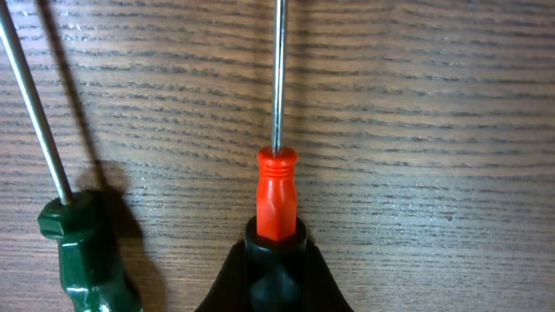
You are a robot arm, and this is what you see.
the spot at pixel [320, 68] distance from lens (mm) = 72
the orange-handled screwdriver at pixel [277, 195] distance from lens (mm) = 71
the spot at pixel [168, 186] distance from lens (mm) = 86
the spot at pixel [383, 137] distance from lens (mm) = 80
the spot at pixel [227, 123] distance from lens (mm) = 78
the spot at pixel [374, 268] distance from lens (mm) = 101
